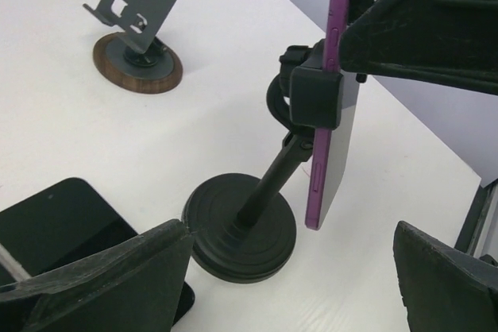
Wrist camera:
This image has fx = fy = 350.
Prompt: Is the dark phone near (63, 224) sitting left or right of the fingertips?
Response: I'm going with left.

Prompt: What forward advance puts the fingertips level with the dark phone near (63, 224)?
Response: The dark phone near (63, 224) is 2.4 in ahead.

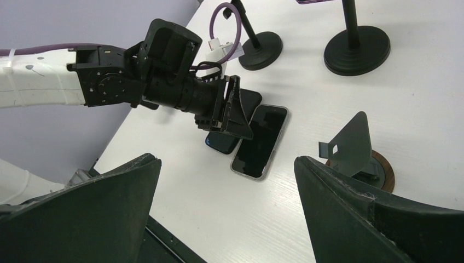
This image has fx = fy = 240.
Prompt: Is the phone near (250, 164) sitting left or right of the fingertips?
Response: I'm going with right.

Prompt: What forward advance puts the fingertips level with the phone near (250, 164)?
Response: The phone near (250, 164) is 6.0 in ahead.

